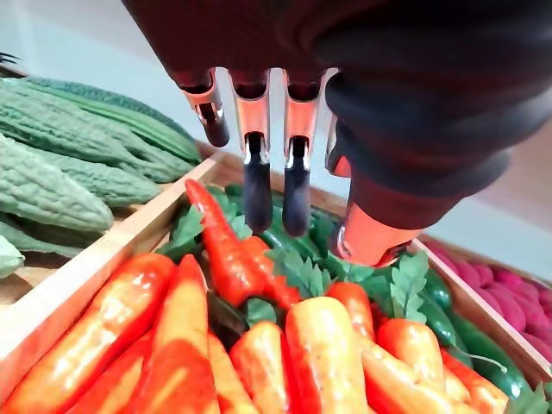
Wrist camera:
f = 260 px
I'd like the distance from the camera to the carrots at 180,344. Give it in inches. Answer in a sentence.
From the lens, the carrots at 180,344 is about 5.5 inches away.
